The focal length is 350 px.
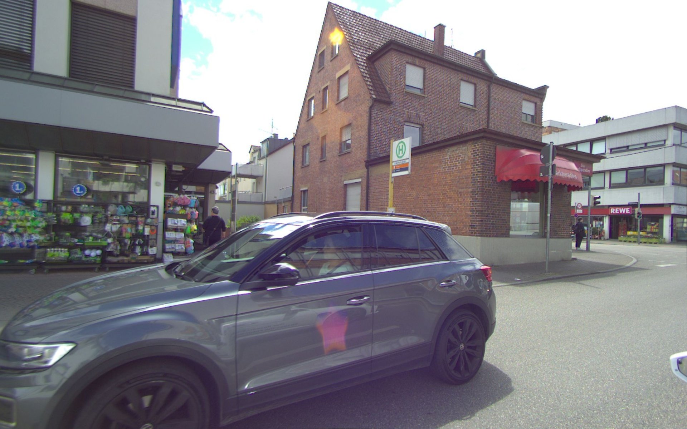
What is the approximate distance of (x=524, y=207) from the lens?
1878 cm

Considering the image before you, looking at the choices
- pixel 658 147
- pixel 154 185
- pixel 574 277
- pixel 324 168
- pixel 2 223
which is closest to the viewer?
pixel 2 223

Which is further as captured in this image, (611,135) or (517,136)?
(611,135)

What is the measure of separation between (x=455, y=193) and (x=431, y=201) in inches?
47.0

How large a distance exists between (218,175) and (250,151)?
3225 centimetres

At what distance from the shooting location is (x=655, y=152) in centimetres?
3373

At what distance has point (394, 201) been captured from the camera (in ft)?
49.3

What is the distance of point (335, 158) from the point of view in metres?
20.0

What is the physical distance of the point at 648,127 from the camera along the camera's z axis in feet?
114

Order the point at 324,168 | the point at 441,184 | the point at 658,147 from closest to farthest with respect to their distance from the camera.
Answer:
the point at 441,184, the point at 324,168, the point at 658,147

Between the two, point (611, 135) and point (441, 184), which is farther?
point (611, 135)

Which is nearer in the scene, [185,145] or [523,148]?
[185,145]

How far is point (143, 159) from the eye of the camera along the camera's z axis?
8704 millimetres

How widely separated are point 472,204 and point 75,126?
1059 cm

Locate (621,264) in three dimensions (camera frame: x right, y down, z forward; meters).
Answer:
(9.55, 1.59, 12.22)

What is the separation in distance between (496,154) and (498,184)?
94cm

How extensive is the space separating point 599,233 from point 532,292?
38.5 m

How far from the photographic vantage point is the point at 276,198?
1130 inches

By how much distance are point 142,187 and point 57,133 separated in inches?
79.6

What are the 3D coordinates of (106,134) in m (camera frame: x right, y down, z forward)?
(-5.14, -1.70, 7.56)

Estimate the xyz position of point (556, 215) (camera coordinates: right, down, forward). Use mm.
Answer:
(7940, -54, 13281)

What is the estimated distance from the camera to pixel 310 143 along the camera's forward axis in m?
23.4

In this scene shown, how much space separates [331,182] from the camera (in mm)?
20354
